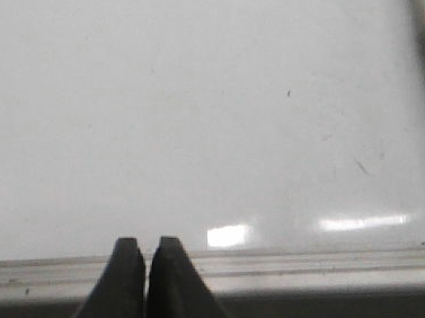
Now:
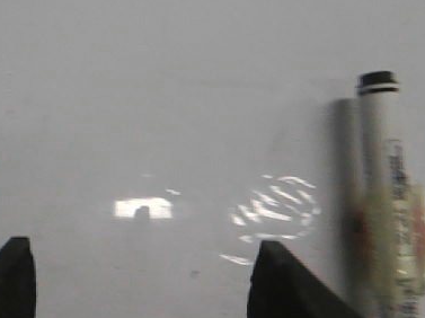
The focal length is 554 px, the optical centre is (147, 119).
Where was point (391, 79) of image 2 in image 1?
out of view
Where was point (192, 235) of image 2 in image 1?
[279, 66]
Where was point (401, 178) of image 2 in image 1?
out of view
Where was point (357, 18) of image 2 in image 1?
out of view
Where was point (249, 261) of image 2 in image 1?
[335, 81]
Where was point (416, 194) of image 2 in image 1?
out of view
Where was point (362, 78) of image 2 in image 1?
out of view
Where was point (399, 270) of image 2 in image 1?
out of view
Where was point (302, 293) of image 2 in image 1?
on the gripper
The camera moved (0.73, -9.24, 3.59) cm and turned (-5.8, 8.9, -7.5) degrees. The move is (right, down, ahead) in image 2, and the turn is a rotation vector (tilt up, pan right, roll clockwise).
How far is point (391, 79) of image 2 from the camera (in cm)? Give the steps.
In image 1: out of view, so can't triangulate
Depth by eye ≈ 22.5 cm
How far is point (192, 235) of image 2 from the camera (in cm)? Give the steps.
In image 1: (279, 66)
Lens distortion: small
Without the rotation = (279, 66) rotated by (5.8, -8.9, 7.5) degrees = (201, 23)
Shift in y = 23 - 235 = -212 px
Pixels from centre = 23 - 119 = -96 px
Depth = (focal length * move down - pixels from centre * move ahead) / shift = (554 * (-9.24) - (-96) * 3.59) / (-212) = (-5118.96 - (-344.64)) / (-212) = -4774.32 / (-212) = 22.5 cm
